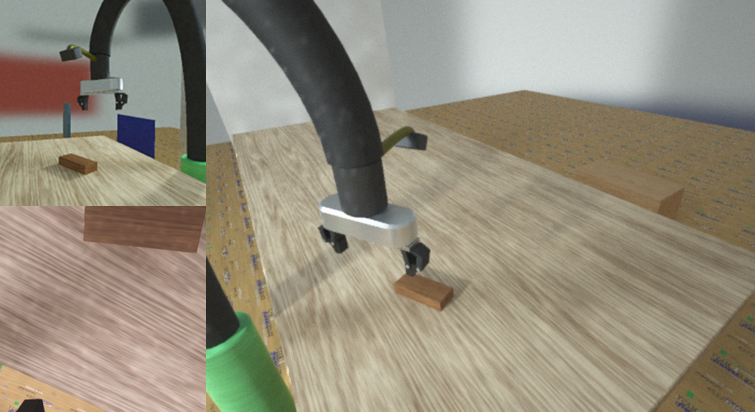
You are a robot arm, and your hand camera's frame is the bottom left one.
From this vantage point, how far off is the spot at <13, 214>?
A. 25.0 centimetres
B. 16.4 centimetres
A
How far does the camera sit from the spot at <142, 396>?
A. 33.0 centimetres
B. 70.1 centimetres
A
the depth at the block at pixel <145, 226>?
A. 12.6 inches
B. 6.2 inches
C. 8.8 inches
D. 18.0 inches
C
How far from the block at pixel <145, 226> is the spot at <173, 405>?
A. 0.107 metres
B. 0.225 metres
B
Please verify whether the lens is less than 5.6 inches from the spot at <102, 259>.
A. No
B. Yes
A
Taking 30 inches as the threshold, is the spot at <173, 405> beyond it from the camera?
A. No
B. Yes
A
